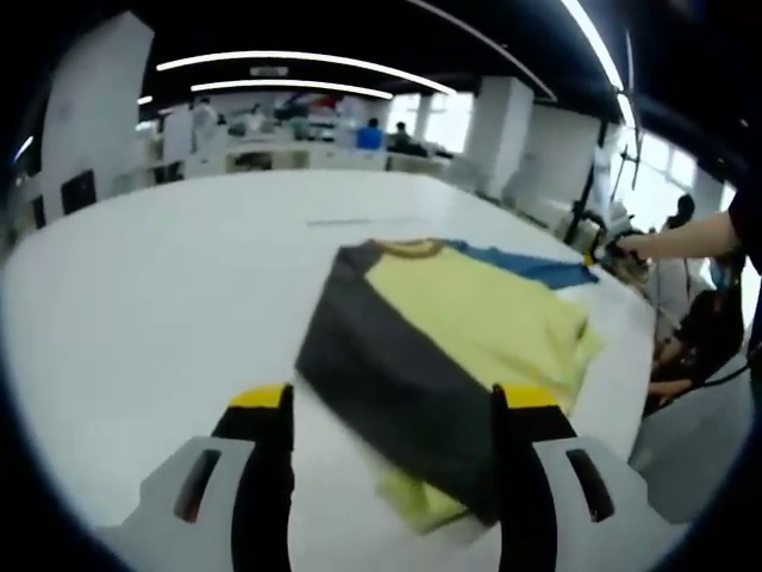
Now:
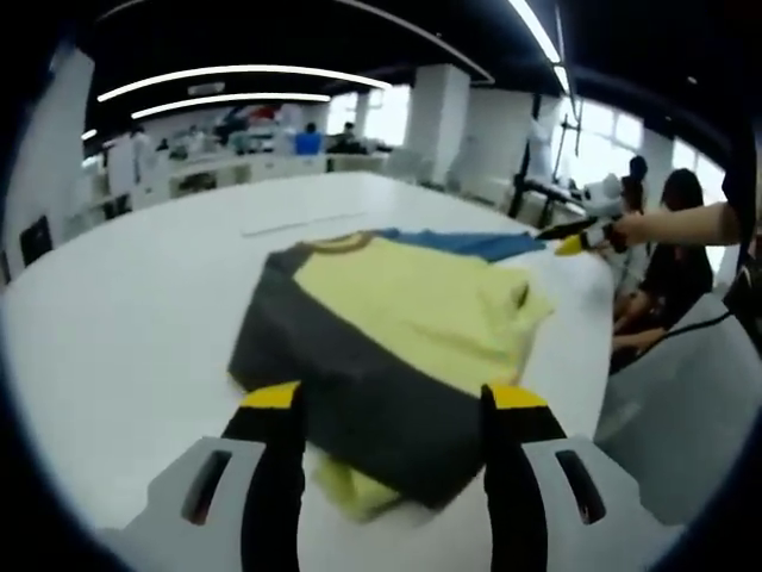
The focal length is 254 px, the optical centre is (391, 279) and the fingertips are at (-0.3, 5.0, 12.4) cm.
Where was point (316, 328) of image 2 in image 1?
[389, 334]
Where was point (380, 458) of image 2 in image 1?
[449, 473]
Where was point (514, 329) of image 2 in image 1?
[574, 362]
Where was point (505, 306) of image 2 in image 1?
[567, 338]
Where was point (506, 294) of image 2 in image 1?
[568, 326]
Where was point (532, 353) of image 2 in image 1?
[583, 386]
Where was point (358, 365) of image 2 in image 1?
[434, 378]
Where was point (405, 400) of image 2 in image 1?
[476, 419]
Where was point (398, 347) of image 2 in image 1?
[470, 364]
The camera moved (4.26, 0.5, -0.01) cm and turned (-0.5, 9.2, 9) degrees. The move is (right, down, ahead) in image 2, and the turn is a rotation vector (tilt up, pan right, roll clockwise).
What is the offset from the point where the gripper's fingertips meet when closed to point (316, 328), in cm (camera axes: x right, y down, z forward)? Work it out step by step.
Same point in image 1: (389, 334)
Lens distortion: too large to triangulate
Estimated depth ~ 23.2 cm
Right of the camera ~ -7.2 cm
Down from the camera ~ 4.7 cm
Offset = (right, down, depth) - fingertips = (-7.2, 4.7, 23.2) - (-0.3, 5.0, 12.4) = (-6.9, -0.3, 10.8) cm
Between the fingers? no
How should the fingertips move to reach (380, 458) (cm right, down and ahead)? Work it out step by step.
Same point in image 1: (449, 473)
Lens distortion: too large to triangulate
Estimated depth ~ 13.1 cm
Right of the camera ~ -0.7 cm
Down from the camera ~ 11.3 cm
Offset = (right, down, depth) - fingertips = (-0.7, 11.3, 13.1) - (-0.3, 5.0, 12.4) = (-0.4, 6.3, 0.7) cm
Between the fingers? no
